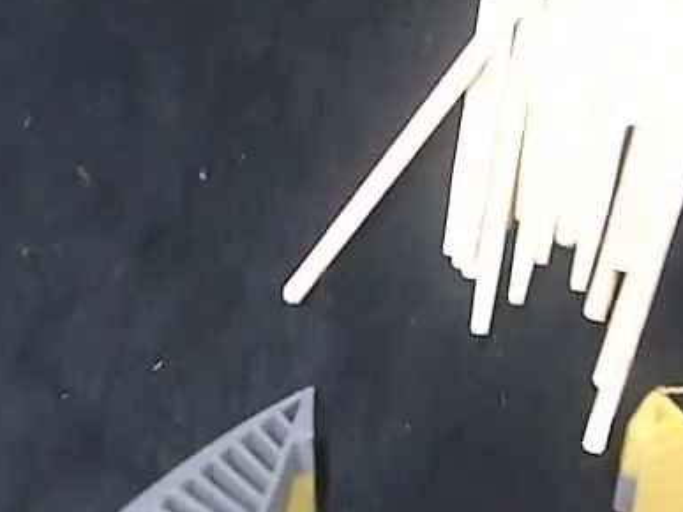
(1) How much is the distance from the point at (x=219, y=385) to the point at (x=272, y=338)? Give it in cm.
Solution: 1.9 centimeters
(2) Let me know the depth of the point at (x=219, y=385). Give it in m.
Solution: 0.212 meters
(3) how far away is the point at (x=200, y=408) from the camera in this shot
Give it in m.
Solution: 0.213 meters
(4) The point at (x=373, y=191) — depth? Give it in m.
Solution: 0.194 meters
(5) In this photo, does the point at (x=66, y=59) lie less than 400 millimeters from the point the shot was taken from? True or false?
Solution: true
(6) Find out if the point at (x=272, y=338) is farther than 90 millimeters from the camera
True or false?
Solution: true
